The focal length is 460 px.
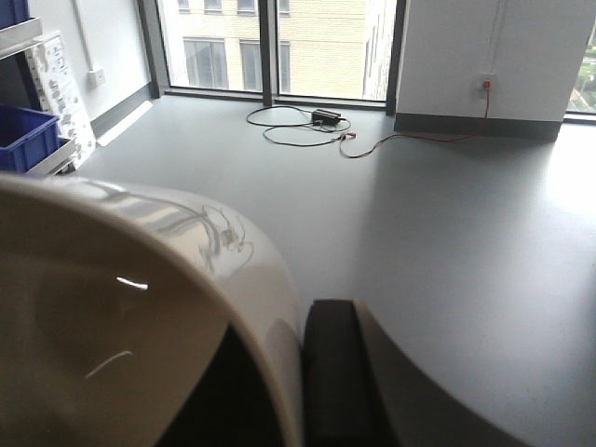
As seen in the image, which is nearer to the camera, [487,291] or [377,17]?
[487,291]

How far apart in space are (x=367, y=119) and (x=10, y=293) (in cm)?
279.0

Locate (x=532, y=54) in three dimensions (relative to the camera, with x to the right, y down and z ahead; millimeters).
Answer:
(1184, -777, 2361)

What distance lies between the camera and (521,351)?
137.2 cm

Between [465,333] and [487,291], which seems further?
[487,291]

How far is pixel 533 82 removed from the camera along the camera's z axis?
2432 mm

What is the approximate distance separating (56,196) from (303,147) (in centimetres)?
246.3

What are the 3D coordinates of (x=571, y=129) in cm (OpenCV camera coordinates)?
(157.4, -44.6, 268.5)

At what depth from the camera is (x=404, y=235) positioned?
1.854 metres

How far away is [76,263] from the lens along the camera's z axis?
0.152 m

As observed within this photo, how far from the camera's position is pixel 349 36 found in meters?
2.819

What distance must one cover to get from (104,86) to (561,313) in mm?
2498

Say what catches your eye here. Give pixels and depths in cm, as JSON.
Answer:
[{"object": "white bin", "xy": [140, 306], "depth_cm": 16.1}]

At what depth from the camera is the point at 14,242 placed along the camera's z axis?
0.142 m

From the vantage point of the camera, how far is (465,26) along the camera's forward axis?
2350 millimetres

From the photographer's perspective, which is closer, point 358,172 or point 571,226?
point 571,226

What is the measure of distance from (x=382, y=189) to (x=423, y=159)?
389mm

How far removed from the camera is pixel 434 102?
2.583 m
